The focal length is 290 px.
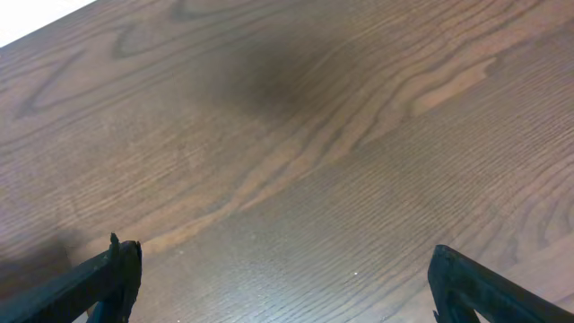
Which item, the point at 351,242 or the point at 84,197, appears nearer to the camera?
the point at 351,242

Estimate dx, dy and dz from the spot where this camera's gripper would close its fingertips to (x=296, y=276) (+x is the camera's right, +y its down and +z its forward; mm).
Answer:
(13, 87, 208)

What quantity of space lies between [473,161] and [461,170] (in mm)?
17

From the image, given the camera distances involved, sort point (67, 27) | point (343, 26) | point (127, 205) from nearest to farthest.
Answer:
point (127, 205) < point (343, 26) < point (67, 27)

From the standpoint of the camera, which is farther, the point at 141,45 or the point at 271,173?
the point at 141,45

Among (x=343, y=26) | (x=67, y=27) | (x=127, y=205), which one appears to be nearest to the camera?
(x=127, y=205)

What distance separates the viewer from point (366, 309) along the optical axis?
29.2cm

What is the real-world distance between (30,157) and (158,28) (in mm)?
225

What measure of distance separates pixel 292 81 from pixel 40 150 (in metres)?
0.320

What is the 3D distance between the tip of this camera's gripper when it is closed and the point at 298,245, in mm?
222

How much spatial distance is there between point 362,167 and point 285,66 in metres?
0.151

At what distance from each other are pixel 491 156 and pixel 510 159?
20mm

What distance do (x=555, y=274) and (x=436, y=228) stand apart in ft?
0.391

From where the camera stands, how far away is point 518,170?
31.0 centimetres

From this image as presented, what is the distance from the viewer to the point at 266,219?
12.49 inches

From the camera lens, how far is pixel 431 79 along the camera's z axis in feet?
1.107

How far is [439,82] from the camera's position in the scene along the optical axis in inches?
13.21

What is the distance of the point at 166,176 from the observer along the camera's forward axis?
0.335 meters

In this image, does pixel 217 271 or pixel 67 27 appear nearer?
pixel 217 271

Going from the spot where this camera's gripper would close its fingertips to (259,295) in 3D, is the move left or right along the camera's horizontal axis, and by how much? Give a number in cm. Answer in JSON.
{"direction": "left", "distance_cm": 2.5}

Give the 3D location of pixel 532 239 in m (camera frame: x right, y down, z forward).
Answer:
(0.254, 0.081, 0.295)

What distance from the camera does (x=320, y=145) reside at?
12.99 inches

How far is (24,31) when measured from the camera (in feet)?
1.255

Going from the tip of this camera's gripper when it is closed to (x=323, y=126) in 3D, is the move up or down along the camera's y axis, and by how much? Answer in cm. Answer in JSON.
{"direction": "up", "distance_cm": 7.3}

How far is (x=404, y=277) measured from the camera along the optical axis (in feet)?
0.971

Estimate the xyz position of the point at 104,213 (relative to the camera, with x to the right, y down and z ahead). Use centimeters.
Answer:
(-20.6, 6.2, 33.1)

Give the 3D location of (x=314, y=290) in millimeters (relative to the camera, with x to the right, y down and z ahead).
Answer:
(31, 134, 299)
